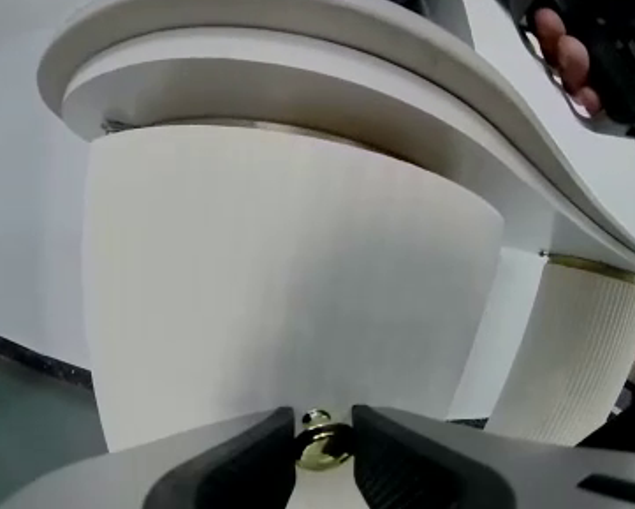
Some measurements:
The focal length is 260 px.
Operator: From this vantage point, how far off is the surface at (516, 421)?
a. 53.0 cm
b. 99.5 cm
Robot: a
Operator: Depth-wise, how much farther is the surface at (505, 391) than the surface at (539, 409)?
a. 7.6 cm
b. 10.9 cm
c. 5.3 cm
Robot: b
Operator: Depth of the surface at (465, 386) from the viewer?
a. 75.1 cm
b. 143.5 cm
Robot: a
